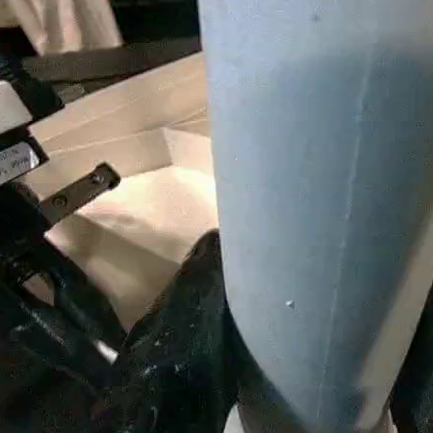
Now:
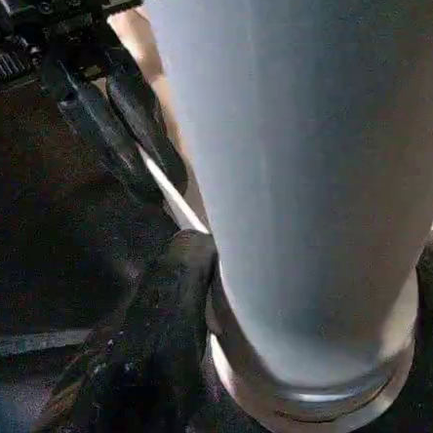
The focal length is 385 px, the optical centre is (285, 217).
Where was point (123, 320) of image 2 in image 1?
on the gripper
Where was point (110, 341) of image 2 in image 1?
on the gripper
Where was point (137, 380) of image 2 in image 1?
on the gripper
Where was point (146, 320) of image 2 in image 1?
on the gripper
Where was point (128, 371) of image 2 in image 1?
on the gripper
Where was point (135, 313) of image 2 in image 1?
on the gripper
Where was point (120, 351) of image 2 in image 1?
on the gripper
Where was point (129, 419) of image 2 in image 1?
on the gripper
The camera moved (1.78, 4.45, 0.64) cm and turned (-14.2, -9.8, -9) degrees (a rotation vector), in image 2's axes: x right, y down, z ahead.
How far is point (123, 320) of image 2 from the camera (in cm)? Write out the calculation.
Match in image 1: it moves with the camera, so can't triangulate
Depth: about 6.8 cm
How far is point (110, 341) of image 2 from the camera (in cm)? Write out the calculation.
Match in image 1: it moves with the camera, so can't triangulate
Depth: about 6.3 cm
